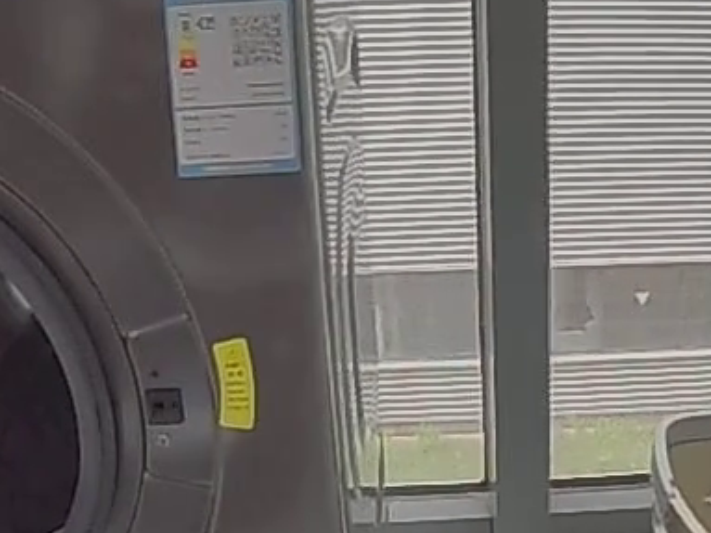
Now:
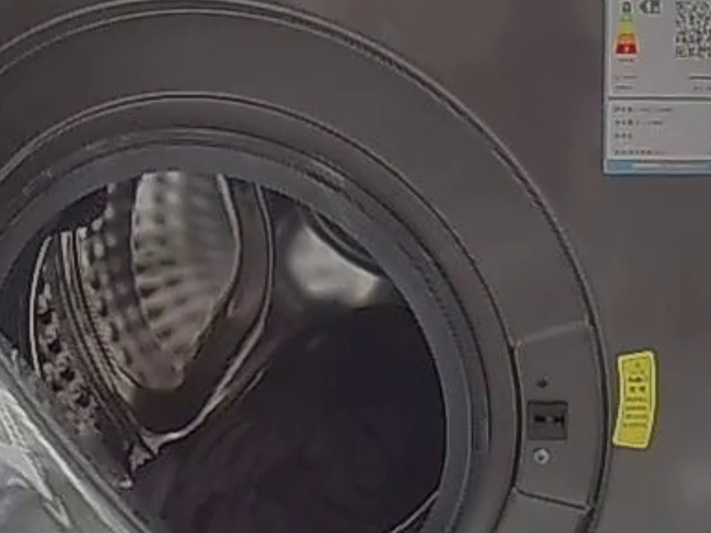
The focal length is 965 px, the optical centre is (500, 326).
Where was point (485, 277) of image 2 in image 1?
[95, 278]
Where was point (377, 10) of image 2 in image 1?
out of view
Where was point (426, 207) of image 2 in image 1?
[38, 217]
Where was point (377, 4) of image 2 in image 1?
out of view
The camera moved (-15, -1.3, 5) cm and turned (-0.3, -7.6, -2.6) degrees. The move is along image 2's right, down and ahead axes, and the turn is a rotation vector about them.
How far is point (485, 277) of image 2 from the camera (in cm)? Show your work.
In image 1: (95, 278)
Lens distortion: too large to triangulate
Depth ≈ 49.8 cm
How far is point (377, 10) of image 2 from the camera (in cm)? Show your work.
In image 1: out of view, so can't triangulate
Depth ≈ 44.5 cm
